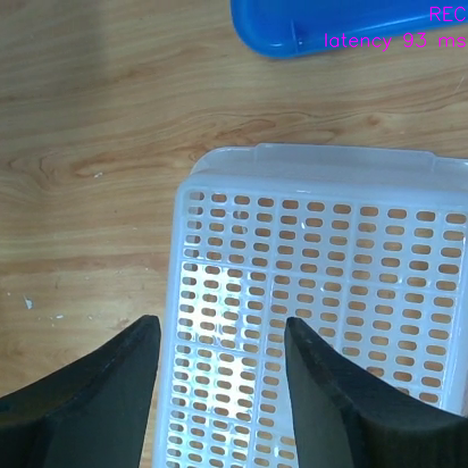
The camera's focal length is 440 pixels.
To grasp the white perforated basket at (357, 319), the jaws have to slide right.
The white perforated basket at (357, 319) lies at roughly 268 millimeters from the camera.
